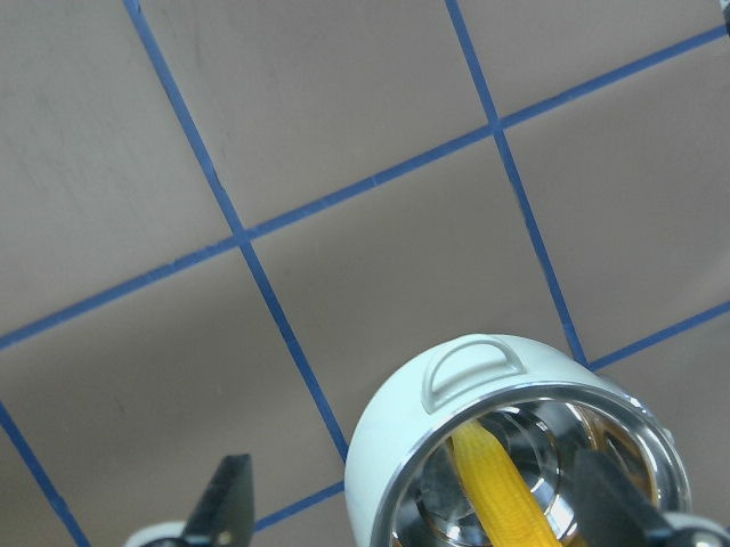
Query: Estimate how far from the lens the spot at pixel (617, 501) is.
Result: 11.9 cm
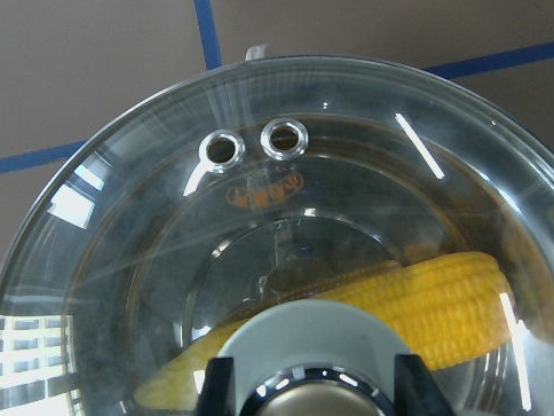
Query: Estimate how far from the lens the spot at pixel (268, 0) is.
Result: 33.1 cm
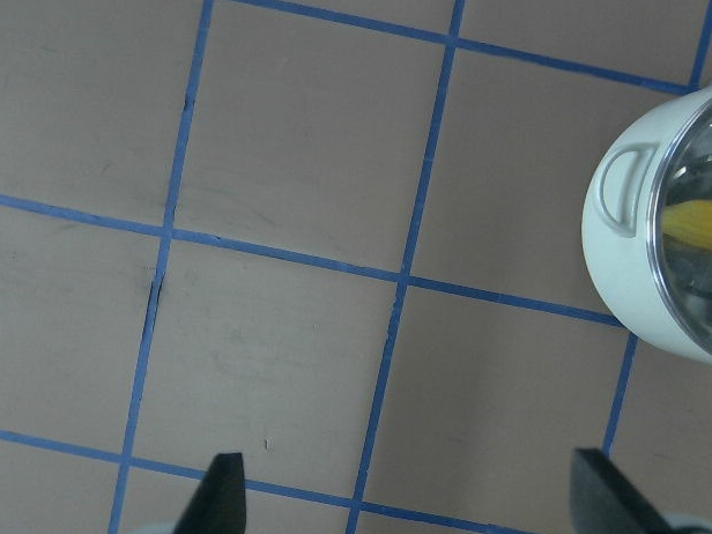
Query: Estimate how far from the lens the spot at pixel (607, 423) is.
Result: 53.7 cm
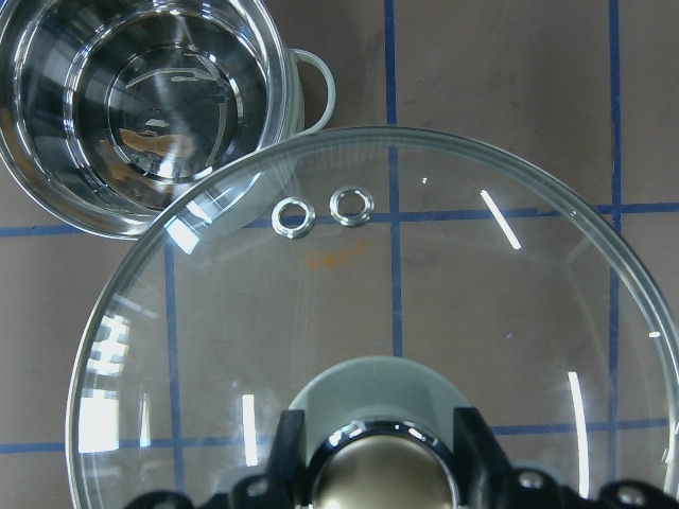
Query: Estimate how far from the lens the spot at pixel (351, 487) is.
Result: 12.7 cm
